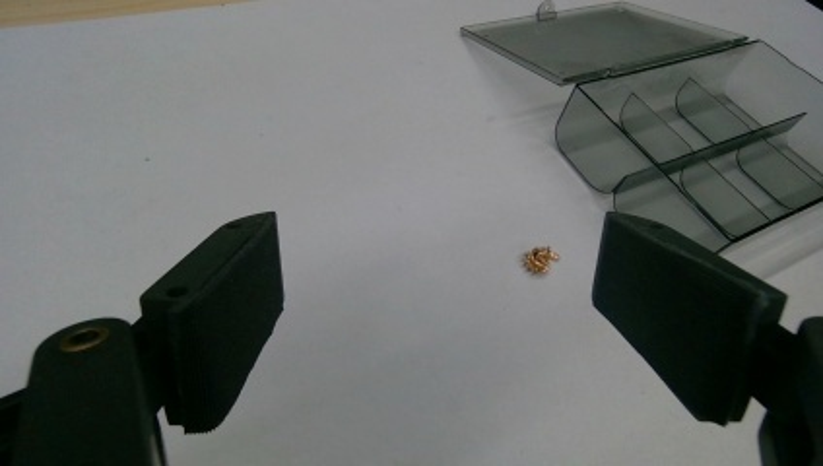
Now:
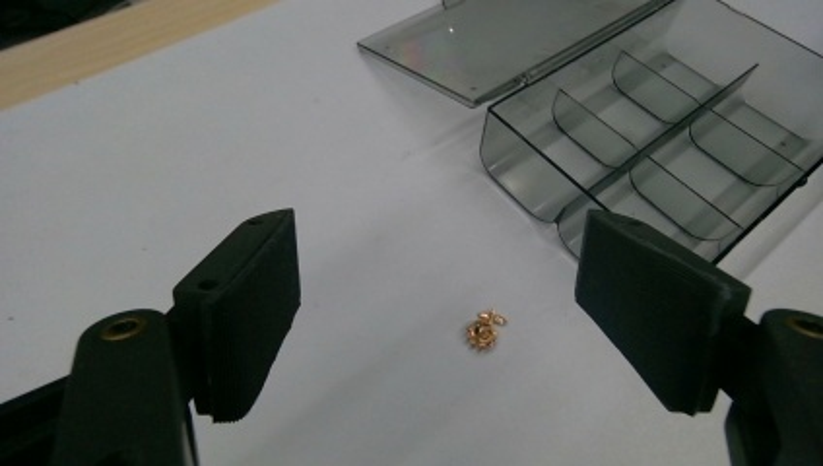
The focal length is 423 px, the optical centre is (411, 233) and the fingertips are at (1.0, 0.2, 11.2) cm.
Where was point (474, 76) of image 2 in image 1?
[562, 66]
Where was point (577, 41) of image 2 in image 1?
[655, 57]
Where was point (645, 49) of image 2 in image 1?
[708, 84]
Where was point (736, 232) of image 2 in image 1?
[770, 239]
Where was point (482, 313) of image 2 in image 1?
[539, 247]
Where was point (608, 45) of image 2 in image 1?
[680, 67]
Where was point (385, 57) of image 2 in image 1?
[485, 39]
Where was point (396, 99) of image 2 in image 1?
[487, 77]
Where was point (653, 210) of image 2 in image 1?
[693, 208]
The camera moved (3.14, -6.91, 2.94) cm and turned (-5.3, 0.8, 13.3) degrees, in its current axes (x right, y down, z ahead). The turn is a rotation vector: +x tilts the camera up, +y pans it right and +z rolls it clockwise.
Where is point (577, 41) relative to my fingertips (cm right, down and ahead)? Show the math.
Same point in image 1: (655, 57)
Lens distortion: small
With the camera's turn undone = (655, 57) rotated by (5.3, -0.8, -13.3) degrees = (606, -43)
Disparity in y = -43 − 41 = -84 px
Pixels from centre = -43 − 233 = -276 px
Depth = (focal length × move down − pixels from centre × move ahead) ÷ disparity = (423 × (-6.91) − (-276) × 2.94) ÷ (-84) = (-2922.93 − (-811.44)) ÷ (-84) = -2111.49 ÷ (-84) = 25.1 cm
Right of the camera = (x − centre x) × depth ÷ focal length = (577 − 411) × 25.1 ÷ 423 = 9.9 cm
Down from the camera = (y − centre y) × depth ÷ focal length = (41 − 233) × 25.1 ÷ 423 = -11.4 cm
From the fingertips = (right, down, depth) − fingertips = (9.9, -11.4, 25.1) − (1.0, 0.2, 11.2) = (8.9, -11.6, 13.9) cm
Between the fingers? no
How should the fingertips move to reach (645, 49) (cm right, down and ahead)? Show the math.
Same point in image 1: (708, 84)
Lens distortion: small
With the camera's turn undone = (708, 84) rotated by (5.3, -0.8, -13.3) degrees = (664, -27)
Disparity in y = -27 − 49 = -76 px
Pixels from centre = -27 − 233 = -260 px
Depth = (focal length × move down − pixels from centre × move ahead) ÷ disparity = (423 × (-6.91) − (-260) × 2.94) ÷ (-76) = (-2922.93 − (-764.4)) ÷ (-76) = -2158.53 ÷ (-76) = 28.4 cm
Right of the camera ≈ 15.9 cm
Down from the camera ≈ -12.5 cm
From the fingertips = (right, down, depth) − fingertips = (15.9, -12.5, 28.4) − (1.0, 0.2, 11.2) = (14.9, -12.7, 17.2) cm
Between the fingers? no
